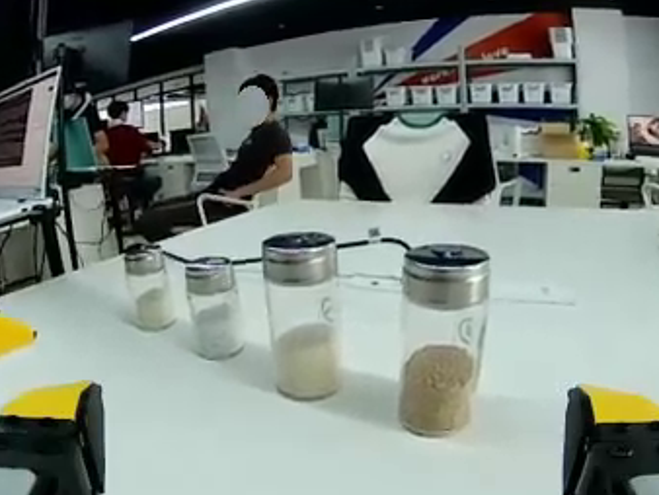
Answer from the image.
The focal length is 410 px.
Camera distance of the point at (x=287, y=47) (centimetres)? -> 549.6 centimetres
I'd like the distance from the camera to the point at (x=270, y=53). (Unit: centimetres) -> 560.0 centimetres
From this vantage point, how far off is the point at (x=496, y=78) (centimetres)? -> 445.6 centimetres
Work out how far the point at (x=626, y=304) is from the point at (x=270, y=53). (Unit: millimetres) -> 6117 millimetres
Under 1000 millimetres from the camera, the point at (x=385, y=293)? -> yes
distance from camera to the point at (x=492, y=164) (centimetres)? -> 110.0 centimetres
